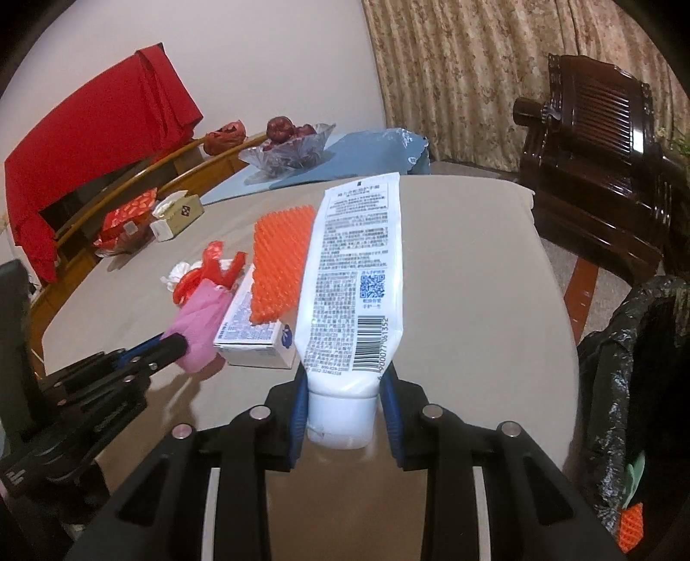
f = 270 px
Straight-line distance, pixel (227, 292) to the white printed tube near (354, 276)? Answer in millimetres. 148 millimetres
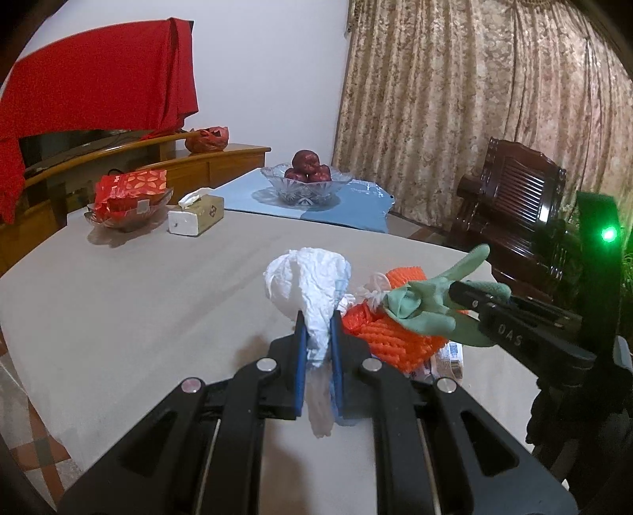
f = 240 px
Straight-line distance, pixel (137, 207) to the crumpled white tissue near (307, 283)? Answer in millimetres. 487 millimetres
